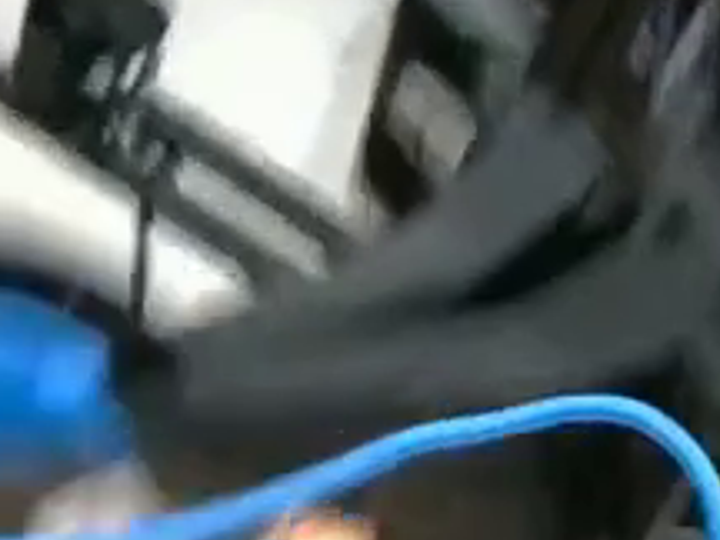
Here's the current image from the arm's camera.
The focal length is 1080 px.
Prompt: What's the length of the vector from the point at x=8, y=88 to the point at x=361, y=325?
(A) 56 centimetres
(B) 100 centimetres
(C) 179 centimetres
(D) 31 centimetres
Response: A

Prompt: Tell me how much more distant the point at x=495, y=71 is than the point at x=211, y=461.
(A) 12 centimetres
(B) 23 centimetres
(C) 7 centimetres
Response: C

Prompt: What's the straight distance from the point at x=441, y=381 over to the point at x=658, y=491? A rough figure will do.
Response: 3 centimetres

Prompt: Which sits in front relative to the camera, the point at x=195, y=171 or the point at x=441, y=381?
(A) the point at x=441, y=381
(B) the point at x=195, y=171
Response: A

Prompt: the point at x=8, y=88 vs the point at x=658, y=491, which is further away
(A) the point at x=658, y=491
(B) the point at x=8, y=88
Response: B

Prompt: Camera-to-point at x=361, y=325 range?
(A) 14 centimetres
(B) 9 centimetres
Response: A

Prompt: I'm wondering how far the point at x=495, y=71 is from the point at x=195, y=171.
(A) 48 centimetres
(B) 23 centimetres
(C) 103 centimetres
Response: A

